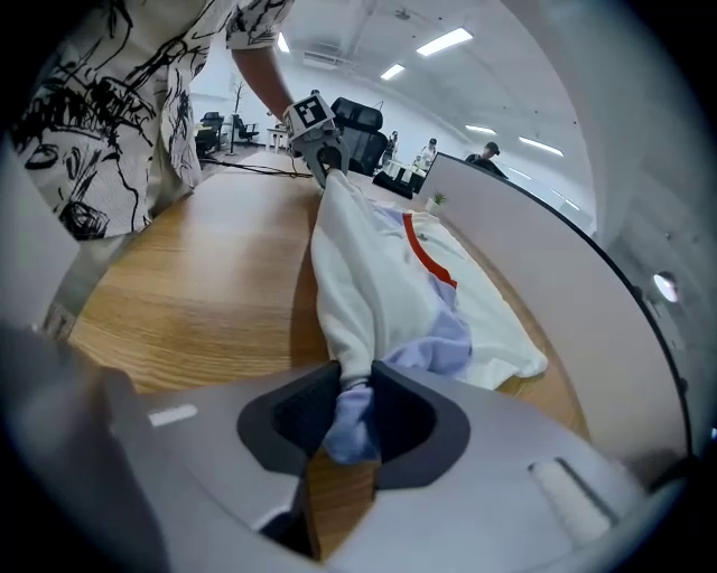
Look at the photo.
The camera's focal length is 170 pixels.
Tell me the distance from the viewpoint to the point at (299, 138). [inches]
Around 11.0 inches.
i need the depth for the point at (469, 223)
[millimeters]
Around 552 millimeters.
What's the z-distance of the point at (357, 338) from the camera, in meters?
Around 0.120 meters.
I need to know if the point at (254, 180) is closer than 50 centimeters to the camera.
Yes.
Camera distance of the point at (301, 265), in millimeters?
Around 191 millimeters.
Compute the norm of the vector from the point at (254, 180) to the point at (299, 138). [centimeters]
Around 14.4 centimeters.
